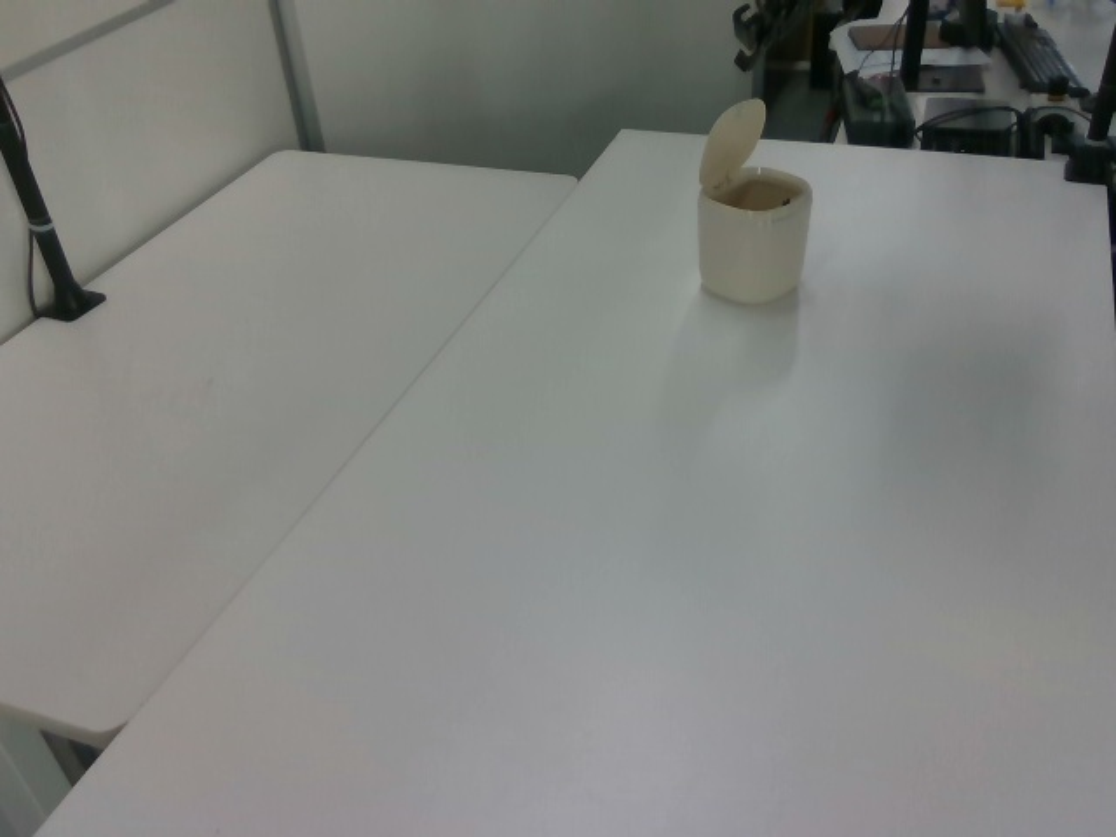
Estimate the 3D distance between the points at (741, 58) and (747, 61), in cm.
0.8
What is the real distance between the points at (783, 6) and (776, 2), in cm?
2.2
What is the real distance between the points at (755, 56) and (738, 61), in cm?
2.3
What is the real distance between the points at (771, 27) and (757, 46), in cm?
3.5
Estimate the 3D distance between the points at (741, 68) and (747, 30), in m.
0.092
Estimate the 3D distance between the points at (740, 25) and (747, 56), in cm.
7.5
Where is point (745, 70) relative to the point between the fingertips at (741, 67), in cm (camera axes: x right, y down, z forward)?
0.3, 0.7, -0.9
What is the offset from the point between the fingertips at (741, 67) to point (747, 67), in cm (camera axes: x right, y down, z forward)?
0.4, 0.4, -1.3
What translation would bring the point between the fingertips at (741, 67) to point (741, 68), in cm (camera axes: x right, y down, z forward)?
-0.2, 0.7, -1.4
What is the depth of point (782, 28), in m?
1.267
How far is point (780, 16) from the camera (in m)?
1.232
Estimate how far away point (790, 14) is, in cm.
125.1
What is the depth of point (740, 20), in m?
1.226
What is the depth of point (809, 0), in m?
1.204
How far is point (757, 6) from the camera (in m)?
1.224
